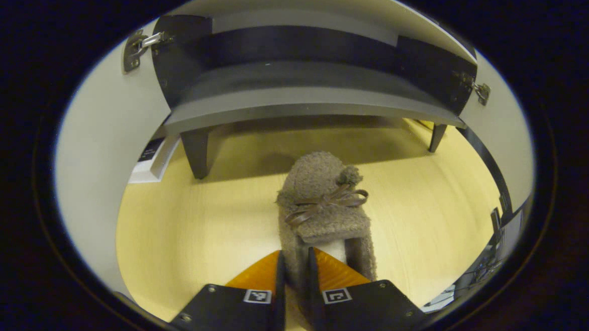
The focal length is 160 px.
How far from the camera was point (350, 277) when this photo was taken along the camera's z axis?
68 mm

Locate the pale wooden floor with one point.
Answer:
[194,230]

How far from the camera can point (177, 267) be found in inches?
4.40

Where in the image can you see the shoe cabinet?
[299,97]

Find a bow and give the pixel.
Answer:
(323,202)

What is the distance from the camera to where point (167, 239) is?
134mm

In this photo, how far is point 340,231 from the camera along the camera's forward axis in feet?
0.355

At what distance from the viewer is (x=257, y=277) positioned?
0.236ft

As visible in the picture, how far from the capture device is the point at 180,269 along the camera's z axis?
0.366 ft
